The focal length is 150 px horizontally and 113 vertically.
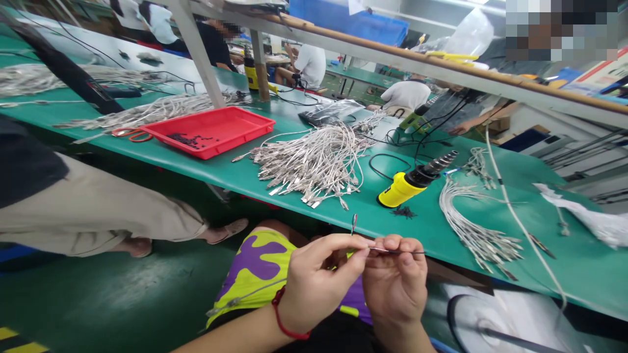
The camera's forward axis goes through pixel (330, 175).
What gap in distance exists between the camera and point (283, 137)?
0.718 meters

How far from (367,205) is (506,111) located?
14.391 feet

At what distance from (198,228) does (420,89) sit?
228.2 cm

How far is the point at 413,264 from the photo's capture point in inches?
6.72

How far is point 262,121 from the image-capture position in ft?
2.267

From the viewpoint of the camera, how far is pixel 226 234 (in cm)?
95.4

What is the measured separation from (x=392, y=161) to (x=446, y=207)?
34.0 centimetres

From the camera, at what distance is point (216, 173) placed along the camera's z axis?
1.631 ft

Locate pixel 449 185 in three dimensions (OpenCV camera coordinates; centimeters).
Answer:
(53.5, 5.7, 69.2)

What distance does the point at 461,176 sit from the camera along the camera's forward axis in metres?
0.780

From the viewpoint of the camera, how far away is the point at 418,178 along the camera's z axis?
1.315ft

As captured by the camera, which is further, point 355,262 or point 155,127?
point 155,127

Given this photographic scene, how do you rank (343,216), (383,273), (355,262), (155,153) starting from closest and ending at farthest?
(355,262)
(383,273)
(343,216)
(155,153)

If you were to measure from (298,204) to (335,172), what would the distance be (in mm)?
194

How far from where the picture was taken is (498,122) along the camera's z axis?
3189 mm

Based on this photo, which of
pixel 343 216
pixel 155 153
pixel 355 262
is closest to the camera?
pixel 355 262

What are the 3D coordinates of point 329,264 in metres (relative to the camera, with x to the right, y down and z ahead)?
(-0.001, 0.151, 0.200)

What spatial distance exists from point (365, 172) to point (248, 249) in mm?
537

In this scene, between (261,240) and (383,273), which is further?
(261,240)

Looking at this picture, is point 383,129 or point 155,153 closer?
point 155,153

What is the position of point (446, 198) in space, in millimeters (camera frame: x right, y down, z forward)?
(468, 119, 620)

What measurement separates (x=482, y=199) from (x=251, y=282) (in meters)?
0.944

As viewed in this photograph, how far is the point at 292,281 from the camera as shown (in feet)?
0.532
